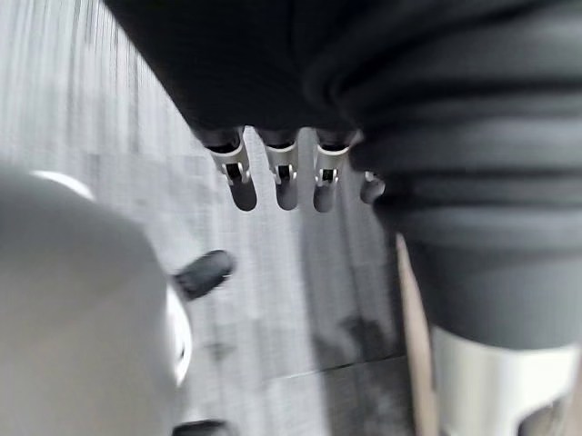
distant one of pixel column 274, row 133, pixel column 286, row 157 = Pixel column 286, row 157
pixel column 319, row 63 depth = 0.058 meters
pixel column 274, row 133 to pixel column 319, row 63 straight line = 0.067 meters
